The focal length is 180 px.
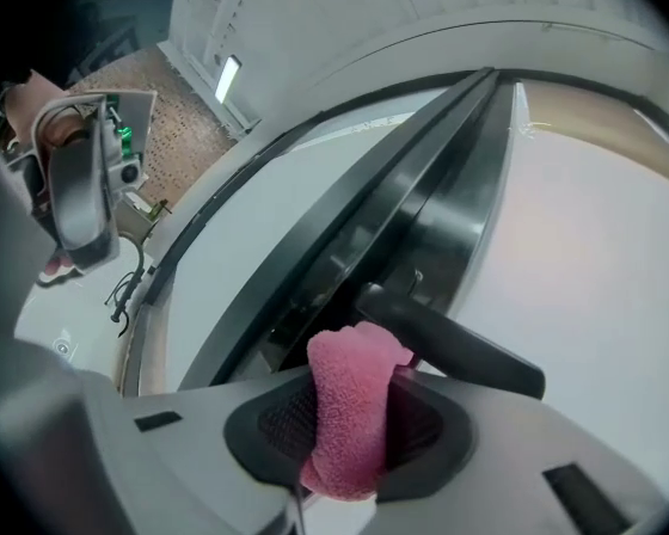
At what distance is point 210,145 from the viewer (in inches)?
103.26

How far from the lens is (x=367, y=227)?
0.179 meters

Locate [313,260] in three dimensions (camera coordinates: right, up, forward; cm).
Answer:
(-2.1, 0.7, 18.3)

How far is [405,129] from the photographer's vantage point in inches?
9.72

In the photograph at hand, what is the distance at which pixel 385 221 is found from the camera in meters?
0.173

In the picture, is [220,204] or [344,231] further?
[220,204]

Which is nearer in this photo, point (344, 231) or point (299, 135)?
point (344, 231)

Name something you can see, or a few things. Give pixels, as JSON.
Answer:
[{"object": "cloth", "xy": [353, 392]}, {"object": "black handle", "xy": [459, 346]}]

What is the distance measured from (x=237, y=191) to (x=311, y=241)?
163.2cm

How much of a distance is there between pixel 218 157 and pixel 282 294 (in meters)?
3.937

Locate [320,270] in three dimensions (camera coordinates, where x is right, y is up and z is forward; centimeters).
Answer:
(-1.3, -0.3, 17.6)

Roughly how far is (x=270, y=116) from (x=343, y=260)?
3082 millimetres

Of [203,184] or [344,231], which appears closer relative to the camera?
[344,231]

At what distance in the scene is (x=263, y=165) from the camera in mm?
1544

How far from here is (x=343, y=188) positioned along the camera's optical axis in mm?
213

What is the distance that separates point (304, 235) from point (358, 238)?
0.060 metres

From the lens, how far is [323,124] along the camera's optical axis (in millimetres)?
1543

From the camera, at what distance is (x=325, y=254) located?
0.182 metres
